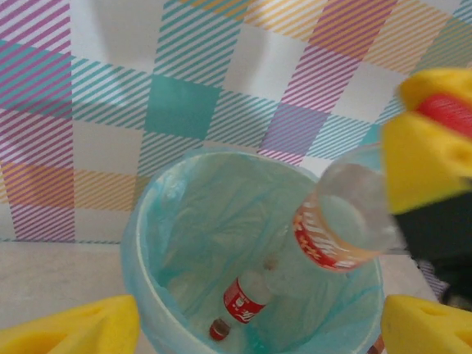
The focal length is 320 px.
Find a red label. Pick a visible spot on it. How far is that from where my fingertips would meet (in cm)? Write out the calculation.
Where the fingertips would meet: pixel (260, 312), depth ≈ 9.3 cm
Red label: pixel (242, 308), depth ≈ 46.1 cm
Ahead = object depth − fingertip depth = 46.1 − 9.3 = 36.8 cm
Right of the fingertips ≈ -2.2 cm
Down from the fingertips ≈ 13.4 cm
Total distance = √(ahead² + right² + down²) = √(36.8² + (-2.2)² + 13.4²) = 39.2 cm
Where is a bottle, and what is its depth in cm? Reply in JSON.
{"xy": [341, 226], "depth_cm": 20.7}
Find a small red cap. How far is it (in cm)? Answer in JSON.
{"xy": [445, 109], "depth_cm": 13.3}
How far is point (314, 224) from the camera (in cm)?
22.5
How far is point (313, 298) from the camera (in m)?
0.44
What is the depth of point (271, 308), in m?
0.52
